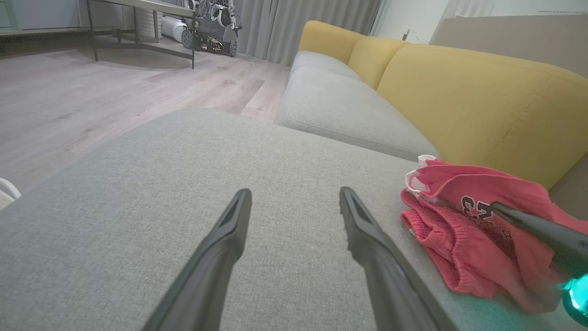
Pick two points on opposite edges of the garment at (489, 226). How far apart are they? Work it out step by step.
Real size ≈ 12.6 cm
Endpoints: (468, 294), (507, 173)
Apparent size = √((507 - 468)² + (294 - 173)²) = 127 px
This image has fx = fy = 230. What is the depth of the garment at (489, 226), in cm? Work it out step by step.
Depth = focal length · real size / apparent size = 230 · 12.6 / 127 = 22.8 cm
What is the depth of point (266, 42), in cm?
335.6
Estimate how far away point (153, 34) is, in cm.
256.0
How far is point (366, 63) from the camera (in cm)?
190.9
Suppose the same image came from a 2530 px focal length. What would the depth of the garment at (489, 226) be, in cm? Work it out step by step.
Depth = focal length · real size / apparent size = 2530 · 12.6 / 127 = 251.0 cm
